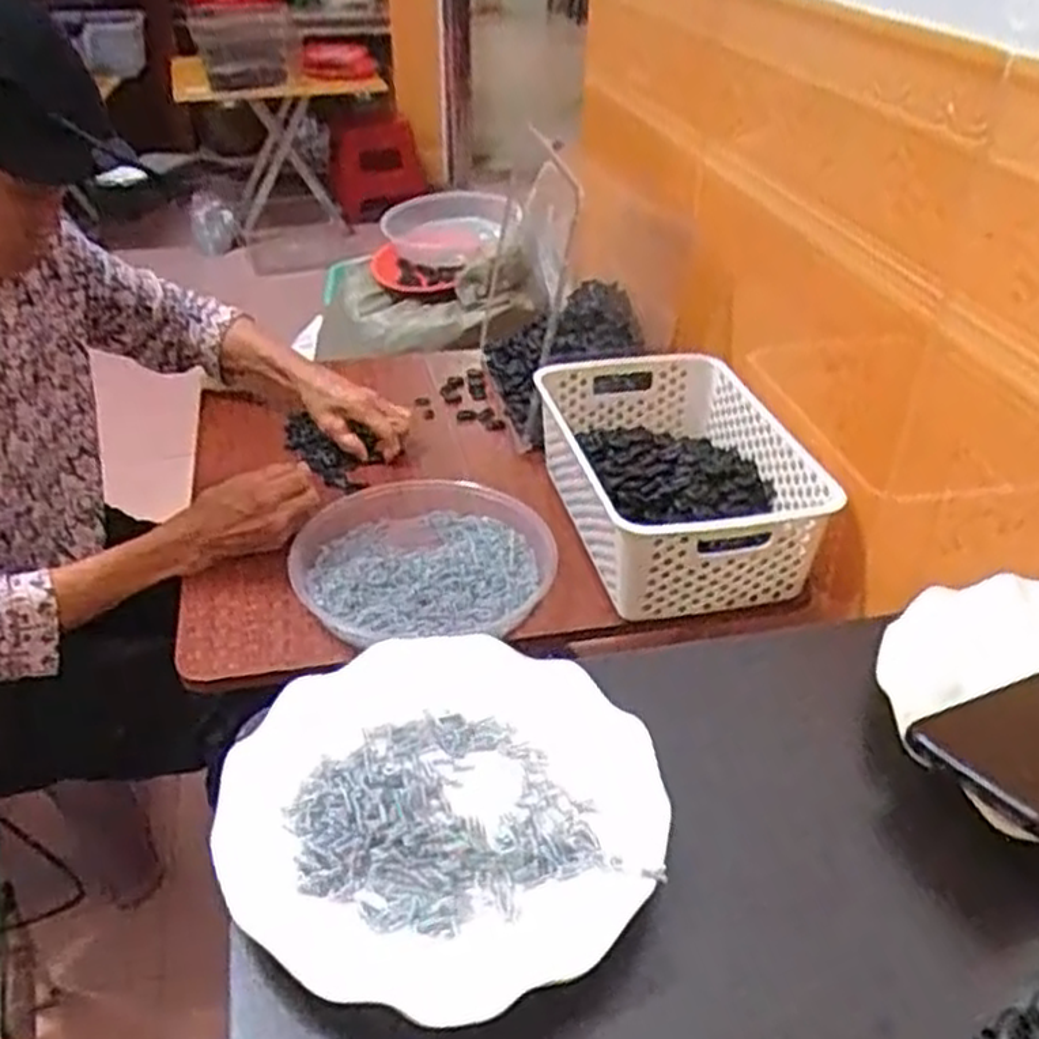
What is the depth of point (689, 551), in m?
0.906
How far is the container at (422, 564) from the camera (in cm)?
92.9
